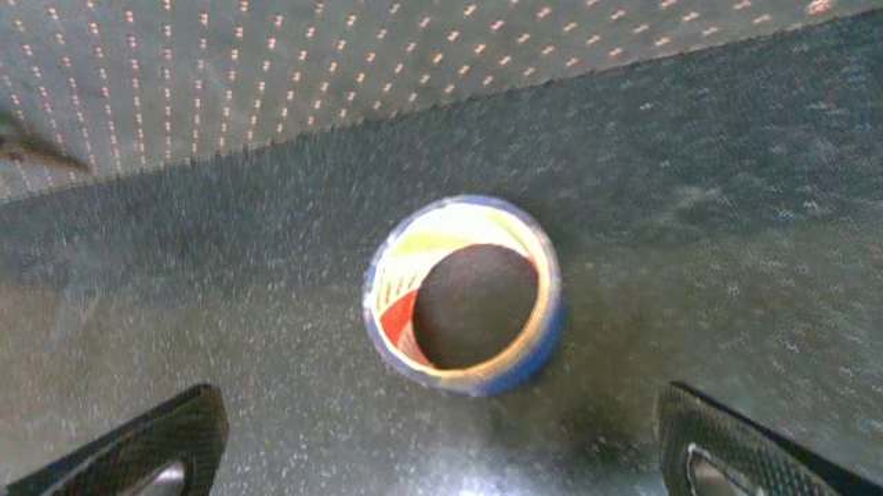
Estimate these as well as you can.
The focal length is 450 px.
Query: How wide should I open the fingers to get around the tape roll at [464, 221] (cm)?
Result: The tape roll at [464, 221]: about 9.1 centimetres.
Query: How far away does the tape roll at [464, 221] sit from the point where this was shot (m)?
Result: Roughly 0.233 metres.
